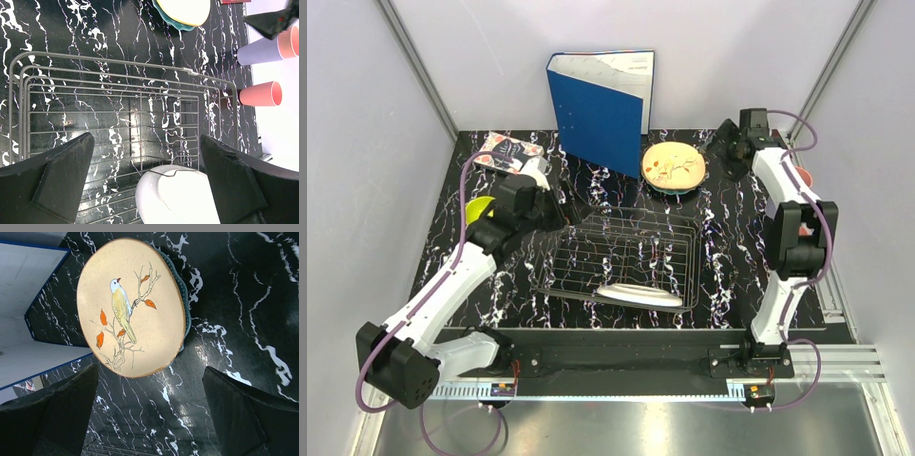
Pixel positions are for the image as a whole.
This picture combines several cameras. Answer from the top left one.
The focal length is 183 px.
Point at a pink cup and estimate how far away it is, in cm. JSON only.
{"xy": [261, 93], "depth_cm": 54.6}
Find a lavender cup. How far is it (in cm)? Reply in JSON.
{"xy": [257, 51], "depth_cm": 55.5}
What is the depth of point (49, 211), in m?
0.082
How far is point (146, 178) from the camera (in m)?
0.339
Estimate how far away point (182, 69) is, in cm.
45.7
